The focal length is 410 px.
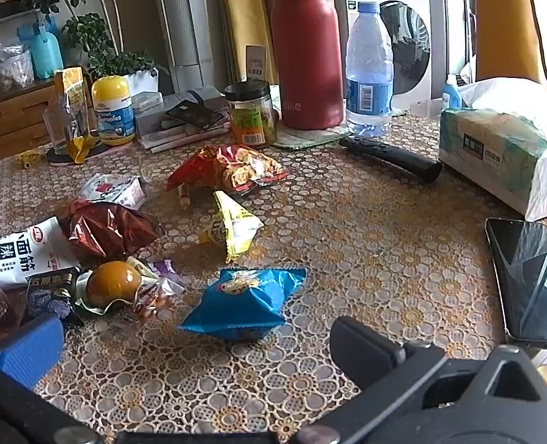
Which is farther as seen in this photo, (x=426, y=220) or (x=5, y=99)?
(x=5, y=99)

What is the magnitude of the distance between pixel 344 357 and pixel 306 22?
514 mm

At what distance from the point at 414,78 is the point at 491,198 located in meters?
1.82

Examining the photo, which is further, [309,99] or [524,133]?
[309,99]

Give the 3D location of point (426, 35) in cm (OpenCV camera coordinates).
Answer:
(84.3, -96.8, 192.4)

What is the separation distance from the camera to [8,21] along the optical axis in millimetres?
1459

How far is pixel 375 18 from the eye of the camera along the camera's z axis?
0.49 m

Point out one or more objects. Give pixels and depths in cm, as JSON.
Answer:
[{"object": "red flask", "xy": [303, 34], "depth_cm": 53.0}, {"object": "tissue pack", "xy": [506, 158], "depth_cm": 35.5}, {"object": "black remote", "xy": [389, 158], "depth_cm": 47.1}, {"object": "red-orange bag", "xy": [226, 173], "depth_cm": 39.0}, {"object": "blue packet", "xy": [245, 297], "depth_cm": 24.2}, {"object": "phone", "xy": [533, 282], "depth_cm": 27.7}]

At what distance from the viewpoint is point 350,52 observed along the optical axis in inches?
20.62

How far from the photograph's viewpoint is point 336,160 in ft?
1.65

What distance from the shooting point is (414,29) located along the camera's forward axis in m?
1.87

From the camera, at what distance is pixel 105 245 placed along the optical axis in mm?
331

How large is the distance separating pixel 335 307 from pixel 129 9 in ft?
5.88

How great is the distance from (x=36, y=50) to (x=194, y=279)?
1.62m

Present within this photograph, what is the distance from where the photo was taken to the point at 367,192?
16.88 inches

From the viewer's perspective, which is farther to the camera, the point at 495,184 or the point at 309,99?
the point at 309,99

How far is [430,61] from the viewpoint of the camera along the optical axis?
2037 millimetres

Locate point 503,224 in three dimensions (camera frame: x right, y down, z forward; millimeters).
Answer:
(217, 2, 344)
